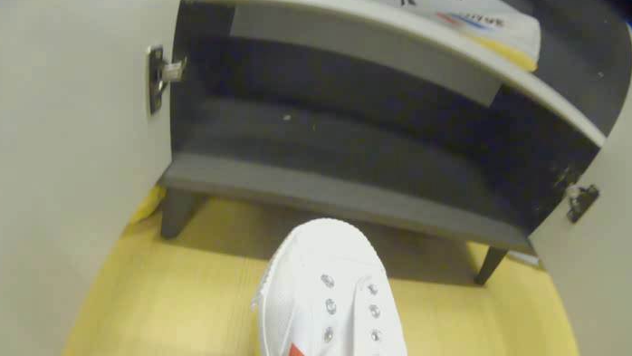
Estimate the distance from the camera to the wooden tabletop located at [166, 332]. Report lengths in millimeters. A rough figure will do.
approx. 193 millimetres
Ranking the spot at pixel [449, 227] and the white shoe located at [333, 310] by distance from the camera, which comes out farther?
the spot at pixel [449, 227]
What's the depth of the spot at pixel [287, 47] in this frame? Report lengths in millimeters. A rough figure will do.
approx. 336 millimetres
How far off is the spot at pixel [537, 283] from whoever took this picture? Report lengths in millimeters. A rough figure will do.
approx. 378 millimetres
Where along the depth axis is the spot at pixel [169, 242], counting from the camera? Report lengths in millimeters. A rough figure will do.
approx. 282 millimetres
